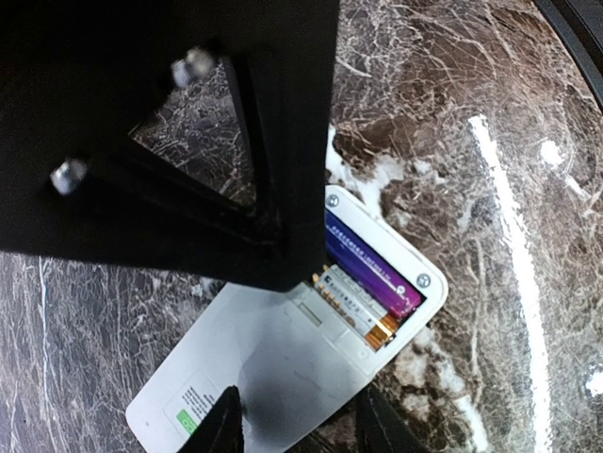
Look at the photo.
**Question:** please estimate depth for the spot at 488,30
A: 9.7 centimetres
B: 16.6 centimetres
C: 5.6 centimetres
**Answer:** A

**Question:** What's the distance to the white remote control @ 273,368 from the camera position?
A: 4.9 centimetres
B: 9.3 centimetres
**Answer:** B

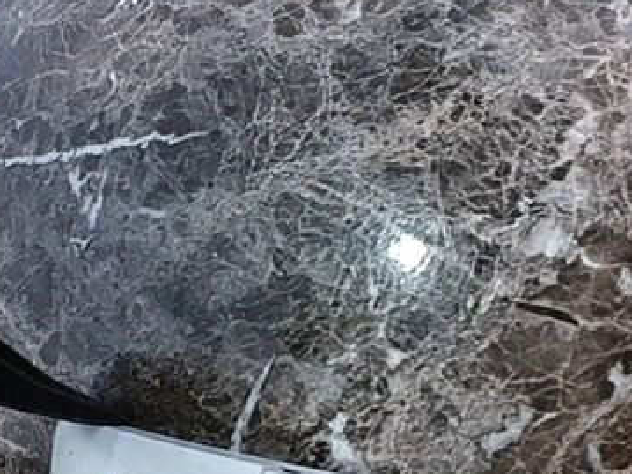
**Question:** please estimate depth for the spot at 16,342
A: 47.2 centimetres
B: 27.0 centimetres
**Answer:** B

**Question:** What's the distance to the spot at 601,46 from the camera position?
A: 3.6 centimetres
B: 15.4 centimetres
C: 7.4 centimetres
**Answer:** B

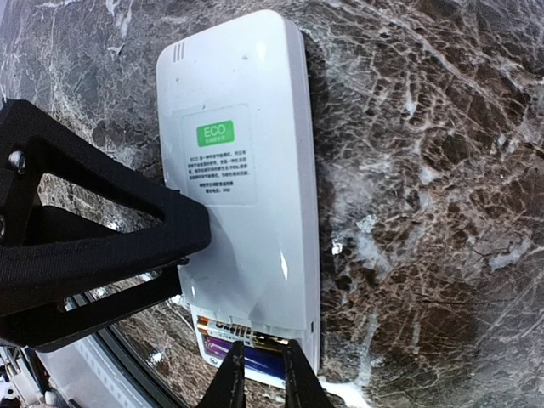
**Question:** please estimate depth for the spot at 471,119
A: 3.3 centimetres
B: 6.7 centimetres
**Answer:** B

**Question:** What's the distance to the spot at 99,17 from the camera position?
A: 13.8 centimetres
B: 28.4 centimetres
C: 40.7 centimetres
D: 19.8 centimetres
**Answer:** A

